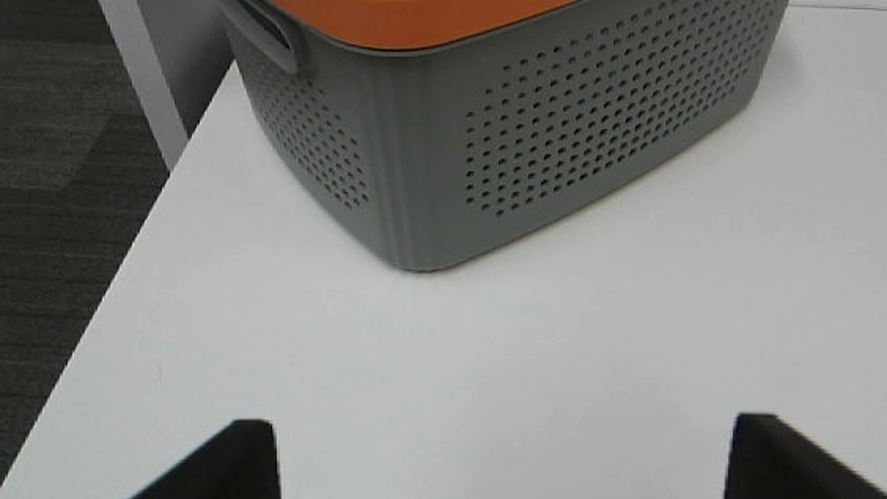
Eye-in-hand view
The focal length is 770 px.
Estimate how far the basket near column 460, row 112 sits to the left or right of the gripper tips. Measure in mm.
16 mm left
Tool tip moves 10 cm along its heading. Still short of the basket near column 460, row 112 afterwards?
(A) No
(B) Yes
(B) Yes
